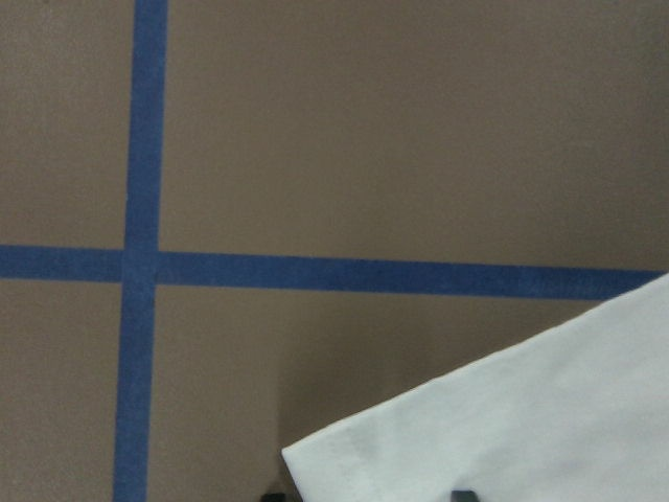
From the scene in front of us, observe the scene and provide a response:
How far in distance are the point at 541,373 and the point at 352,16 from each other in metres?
0.123

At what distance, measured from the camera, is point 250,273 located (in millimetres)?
146

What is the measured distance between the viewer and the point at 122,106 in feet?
0.475

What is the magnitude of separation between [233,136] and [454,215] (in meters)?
0.071

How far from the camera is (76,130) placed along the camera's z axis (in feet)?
0.473

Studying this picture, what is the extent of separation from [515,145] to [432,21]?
0.150 feet

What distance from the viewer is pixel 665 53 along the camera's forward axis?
5.92 inches

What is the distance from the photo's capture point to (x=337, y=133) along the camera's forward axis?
147 millimetres

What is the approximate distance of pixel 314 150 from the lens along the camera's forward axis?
14.6cm

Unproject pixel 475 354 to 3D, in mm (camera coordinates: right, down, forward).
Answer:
(43, 30, 148)

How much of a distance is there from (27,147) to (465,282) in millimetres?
137

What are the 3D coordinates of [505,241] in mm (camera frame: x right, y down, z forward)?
(52, -4, 148)

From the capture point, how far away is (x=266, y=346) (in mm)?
146

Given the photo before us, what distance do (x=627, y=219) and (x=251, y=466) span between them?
0.450 feet

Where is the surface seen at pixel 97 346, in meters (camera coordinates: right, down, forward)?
(-0.070, 0.027, 0.144)

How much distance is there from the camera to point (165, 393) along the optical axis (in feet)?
0.474

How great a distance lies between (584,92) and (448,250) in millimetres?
64

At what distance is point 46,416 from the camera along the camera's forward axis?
0.143 meters
